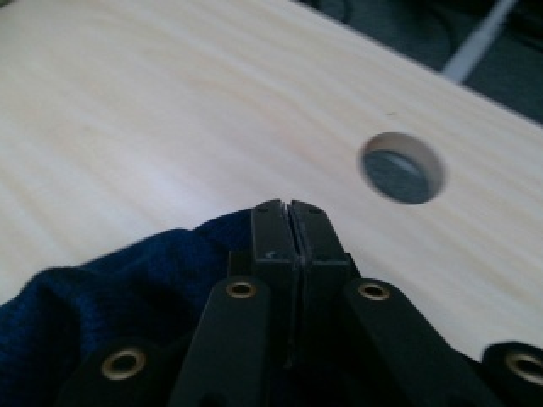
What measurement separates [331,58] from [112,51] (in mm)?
150

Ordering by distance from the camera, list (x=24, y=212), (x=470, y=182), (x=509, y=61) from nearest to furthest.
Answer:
(x=24, y=212) → (x=470, y=182) → (x=509, y=61)

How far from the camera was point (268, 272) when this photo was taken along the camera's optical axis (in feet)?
0.266

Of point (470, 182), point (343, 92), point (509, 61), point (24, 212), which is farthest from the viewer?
point (509, 61)

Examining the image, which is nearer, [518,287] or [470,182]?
[518,287]

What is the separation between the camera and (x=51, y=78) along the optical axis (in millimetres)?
227

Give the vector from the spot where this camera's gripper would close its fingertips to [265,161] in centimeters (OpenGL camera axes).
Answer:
(-0.6, 3.0, -9.9)

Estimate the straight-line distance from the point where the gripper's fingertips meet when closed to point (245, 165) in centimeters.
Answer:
10.2

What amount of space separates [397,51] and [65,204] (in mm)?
1498

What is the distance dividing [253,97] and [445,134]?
122mm

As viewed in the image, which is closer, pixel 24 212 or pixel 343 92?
pixel 24 212

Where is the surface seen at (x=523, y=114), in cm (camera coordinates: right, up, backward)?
(86.3, 30.7, -131.4)

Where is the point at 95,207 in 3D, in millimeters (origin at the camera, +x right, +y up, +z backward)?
(-92, -2, -188)

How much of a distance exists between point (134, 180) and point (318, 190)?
10.1cm

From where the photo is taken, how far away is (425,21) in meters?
1.536

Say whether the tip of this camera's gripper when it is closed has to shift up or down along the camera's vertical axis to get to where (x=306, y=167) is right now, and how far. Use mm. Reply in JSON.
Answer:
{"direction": "up", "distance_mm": 27}

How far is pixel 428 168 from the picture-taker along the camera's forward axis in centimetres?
23.0

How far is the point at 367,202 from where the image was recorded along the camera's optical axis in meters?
0.206

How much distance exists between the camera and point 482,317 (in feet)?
0.597

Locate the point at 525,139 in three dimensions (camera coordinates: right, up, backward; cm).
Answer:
(15.9, 4.0, -24.0)

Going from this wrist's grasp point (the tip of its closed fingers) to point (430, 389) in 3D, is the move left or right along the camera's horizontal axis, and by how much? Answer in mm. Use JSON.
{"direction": "right", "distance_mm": 20}

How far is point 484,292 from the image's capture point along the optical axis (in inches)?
7.41

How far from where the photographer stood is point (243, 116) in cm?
22.7

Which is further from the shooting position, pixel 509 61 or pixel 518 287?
pixel 509 61

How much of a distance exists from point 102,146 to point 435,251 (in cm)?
19.1

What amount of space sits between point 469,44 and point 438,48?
10.3 centimetres

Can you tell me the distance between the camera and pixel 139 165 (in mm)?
203
